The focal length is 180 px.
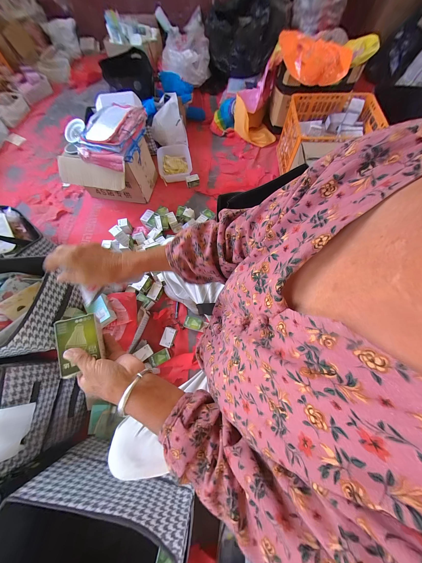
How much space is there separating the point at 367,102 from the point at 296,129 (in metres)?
0.45

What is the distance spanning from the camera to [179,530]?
1.319 ft

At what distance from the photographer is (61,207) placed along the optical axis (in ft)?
3.65

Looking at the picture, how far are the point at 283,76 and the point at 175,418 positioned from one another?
1.70m

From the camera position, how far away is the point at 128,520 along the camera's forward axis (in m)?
0.38

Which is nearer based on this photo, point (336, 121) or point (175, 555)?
point (175, 555)

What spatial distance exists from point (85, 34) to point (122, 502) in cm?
288.4

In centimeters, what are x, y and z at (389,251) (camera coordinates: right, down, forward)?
(11.6, -2.0, 11.7)

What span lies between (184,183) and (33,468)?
1.45m

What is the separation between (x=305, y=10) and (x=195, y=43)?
0.96m

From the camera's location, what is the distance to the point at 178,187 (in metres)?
1.18

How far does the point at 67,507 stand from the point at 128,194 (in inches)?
48.46

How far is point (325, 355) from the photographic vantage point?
12.6cm

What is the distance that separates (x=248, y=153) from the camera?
129.5 cm

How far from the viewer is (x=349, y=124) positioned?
1.07 m

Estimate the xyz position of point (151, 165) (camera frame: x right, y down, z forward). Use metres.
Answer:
(-0.373, -0.729, 1.132)

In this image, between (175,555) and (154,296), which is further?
(154,296)

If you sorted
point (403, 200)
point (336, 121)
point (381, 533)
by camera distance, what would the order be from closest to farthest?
point (381, 533) < point (403, 200) < point (336, 121)

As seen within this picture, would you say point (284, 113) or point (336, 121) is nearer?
point (336, 121)

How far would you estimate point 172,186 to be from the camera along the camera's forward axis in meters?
1.17

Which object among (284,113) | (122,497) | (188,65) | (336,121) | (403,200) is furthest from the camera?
(188,65)

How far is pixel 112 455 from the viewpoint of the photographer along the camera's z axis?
0.34m

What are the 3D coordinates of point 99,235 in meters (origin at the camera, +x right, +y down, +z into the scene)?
(-0.666, -0.272, 1.077)
